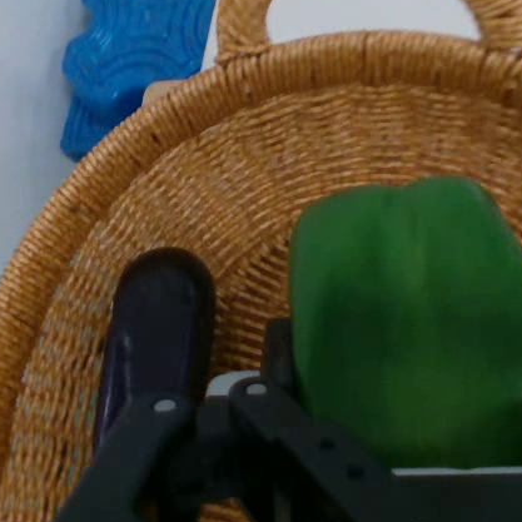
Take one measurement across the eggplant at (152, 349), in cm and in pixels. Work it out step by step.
True size ≈ 3.8 cm
Edges: (105, 344), (209, 357)
Size in pixels = √((209 - 105)² + (357 - 344)²) = 105 px
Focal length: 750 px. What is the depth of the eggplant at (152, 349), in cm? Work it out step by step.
Depth = focal length × true size / size in pixels = 750 × 3.8 / 105 = 27.1 cm
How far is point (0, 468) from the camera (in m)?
0.275
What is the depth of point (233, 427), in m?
0.141
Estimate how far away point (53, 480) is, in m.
0.285
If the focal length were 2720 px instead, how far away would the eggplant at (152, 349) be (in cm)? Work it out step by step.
Depth = focal length × true size / size in pixels = 2720 × 3.8 / 105 = 98.4 cm
